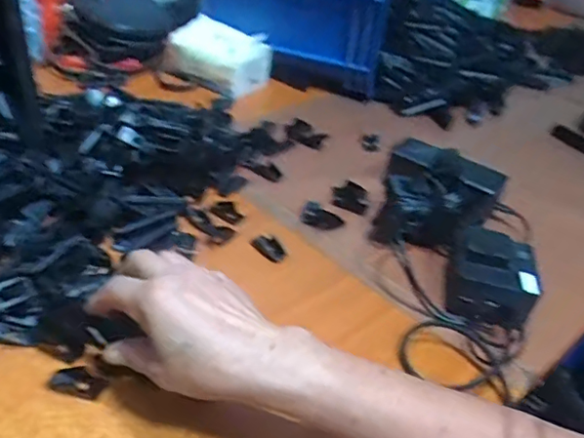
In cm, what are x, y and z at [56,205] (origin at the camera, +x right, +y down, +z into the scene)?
(-23.9, -1.4, 55.5)

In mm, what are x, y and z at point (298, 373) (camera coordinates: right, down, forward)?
(4, 89, 316)

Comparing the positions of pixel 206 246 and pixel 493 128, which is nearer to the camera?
pixel 206 246

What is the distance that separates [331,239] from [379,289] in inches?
3.25

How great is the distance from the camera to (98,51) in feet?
2.950

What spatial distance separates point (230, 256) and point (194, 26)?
1.586 feet

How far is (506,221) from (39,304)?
19.74 inches

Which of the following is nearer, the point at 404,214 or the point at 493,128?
the point at 404,214

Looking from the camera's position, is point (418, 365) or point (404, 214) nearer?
point (418, 365)

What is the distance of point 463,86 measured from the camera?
37.07 inches

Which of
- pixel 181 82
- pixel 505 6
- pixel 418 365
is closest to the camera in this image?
pixel 418 365

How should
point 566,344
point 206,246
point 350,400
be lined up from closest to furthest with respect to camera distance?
point 350,400 < point 206,246 < point 566,344

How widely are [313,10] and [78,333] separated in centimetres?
63.9

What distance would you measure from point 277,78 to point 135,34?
0.237 meters

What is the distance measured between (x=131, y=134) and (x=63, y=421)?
32.6 cm

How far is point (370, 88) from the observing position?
884 mm

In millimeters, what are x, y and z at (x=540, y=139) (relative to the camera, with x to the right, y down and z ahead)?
(375, -118, 863)

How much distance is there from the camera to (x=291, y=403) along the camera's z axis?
12.36 inches

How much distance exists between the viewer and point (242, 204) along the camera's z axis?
1.995 ft

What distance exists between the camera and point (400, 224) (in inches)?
22.62

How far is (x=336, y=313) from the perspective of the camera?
50.9cm

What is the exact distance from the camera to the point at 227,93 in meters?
0.882

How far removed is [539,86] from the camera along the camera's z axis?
1.090 m
